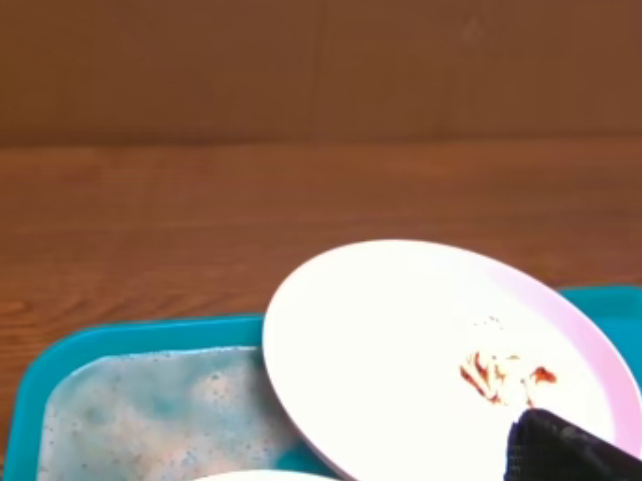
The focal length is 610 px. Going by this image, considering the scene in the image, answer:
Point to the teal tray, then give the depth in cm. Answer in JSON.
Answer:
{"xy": [158, 425], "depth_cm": 29.5}

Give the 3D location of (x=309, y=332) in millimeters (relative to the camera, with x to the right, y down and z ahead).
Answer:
(-8, 51, 343)

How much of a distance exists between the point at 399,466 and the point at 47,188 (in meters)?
0.376

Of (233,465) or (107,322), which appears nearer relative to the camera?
(233,465)

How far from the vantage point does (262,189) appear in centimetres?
54.0

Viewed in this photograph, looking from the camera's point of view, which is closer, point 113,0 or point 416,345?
point 416,345

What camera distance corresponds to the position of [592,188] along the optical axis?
0.606m

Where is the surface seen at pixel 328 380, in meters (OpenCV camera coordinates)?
(0.002, 0.073, 0.325)

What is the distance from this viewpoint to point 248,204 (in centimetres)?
51.4

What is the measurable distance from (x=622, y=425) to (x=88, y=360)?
0.264m

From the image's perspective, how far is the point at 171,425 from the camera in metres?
0.296

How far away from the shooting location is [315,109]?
2.050ft

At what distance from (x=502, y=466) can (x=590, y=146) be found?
0.482 m

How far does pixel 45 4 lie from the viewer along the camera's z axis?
50.9 centimetres

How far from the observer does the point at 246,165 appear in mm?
578

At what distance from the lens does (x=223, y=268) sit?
1.407 feet

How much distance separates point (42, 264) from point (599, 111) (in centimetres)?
59.6

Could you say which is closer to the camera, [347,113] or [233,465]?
[233,465]
